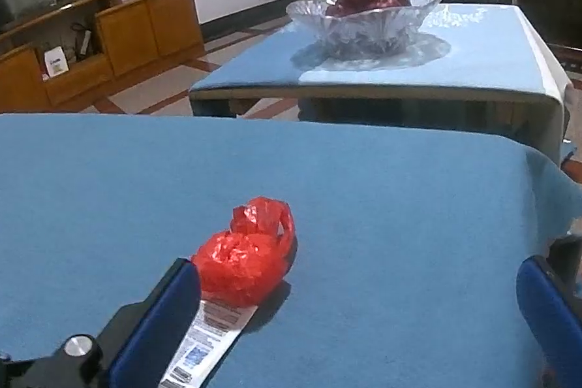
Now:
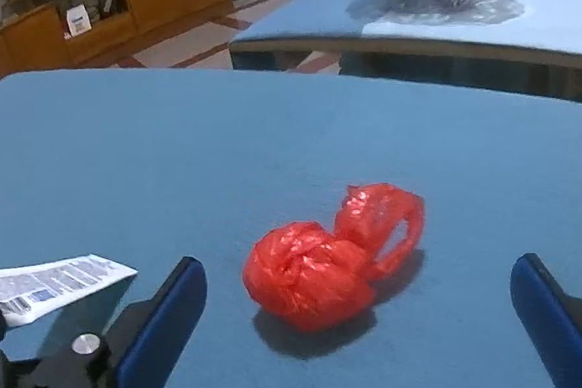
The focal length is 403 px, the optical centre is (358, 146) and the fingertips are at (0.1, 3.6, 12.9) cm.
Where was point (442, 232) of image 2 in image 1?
[334, 243]
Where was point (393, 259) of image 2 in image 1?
[280, 253]
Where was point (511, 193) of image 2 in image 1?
[395, 213]
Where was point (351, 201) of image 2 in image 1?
[246, 211]
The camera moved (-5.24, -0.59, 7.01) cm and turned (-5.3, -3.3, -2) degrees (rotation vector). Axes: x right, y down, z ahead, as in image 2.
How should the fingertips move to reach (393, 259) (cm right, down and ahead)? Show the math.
Match in image 1: (280, 253)
Lens distortion: small
With the camera's turn undone = (280, 253) rotated by (5.3, 3.3, 2) degrees = (302, 211)
Shift in x = 302 − 393 = -91 px
Pixels from centre = 302 − 358 = -56 px
Depth = (focal length × move right − pixels from centre × move ahead) ÷ shift = (403 × (-5.24) − (-56) × 7.01) ÷ (-91) = (-2111.72 − (-392.56)) ÷ (-91) = -1719.16 ÷ (-91) = 18.9 cm
Right of the camera ≈ 1.7 cm
Down from the camera ≈ 5.5 cm
Offset = (right, down, depth) − fingertips = (1.7, 5.5, 18.9) − (0.1, 3.6, 12.9) = (1.6, 1.9, 6.0) cm
Between the fingers? no
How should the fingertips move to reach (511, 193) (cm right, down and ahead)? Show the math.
Match in image 1: (395, 213)
Lens distortion: too large to triangulate
Estimated depth ≈ 23.8 cm
Right of the camera ≈ 9.5 cm
Down from the camera ≈ 3.0 cm
Offset = (right, down, depth) − fingertips = (9.5, 3.0, 23.8) − (0.1, 3.6, 12.9) = (9.4, -0.6, 10.9) cm
Between the fingers? no
